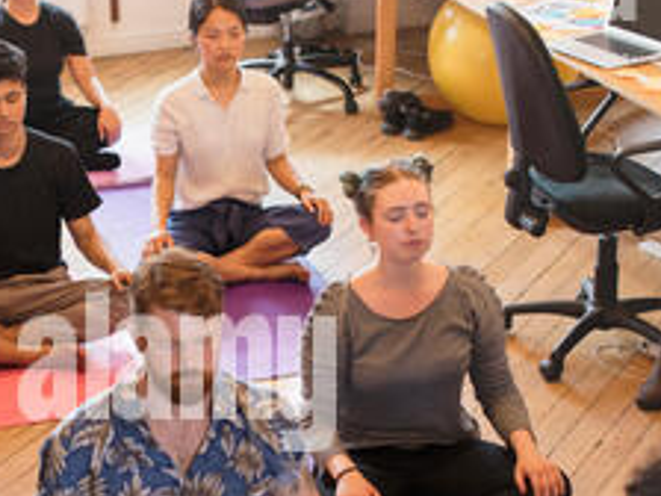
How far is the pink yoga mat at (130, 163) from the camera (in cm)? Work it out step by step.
Edges: (89, 172), (152, 172)
Physical size: about 21.8 cm
Apparent size = 152 - 89 = 63 px
Focal length: about 1670 px
Distance from the camera = focal length * physical size / apparent size = 1670 * 21.8 / 63 = 577.9 cm
